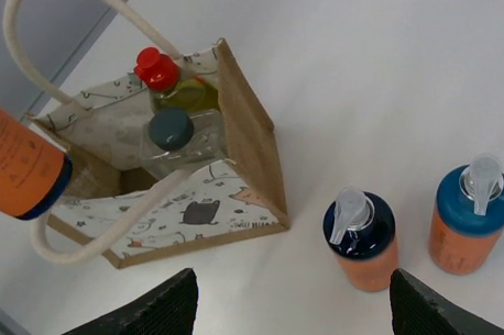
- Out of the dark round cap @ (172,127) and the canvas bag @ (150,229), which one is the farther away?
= canvas bag
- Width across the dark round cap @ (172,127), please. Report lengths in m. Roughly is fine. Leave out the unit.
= 0.03
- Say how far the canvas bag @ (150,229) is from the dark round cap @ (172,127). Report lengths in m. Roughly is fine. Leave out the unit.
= 0.15
